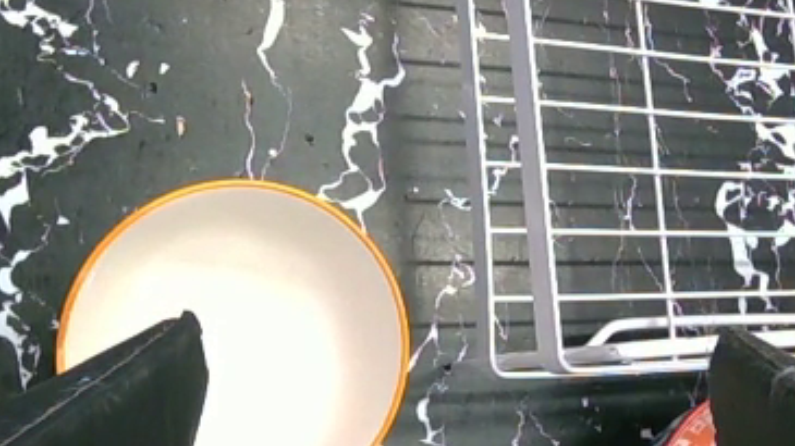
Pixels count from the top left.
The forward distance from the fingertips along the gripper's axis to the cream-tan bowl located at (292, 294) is 0.10 m.
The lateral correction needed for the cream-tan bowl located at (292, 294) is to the left.
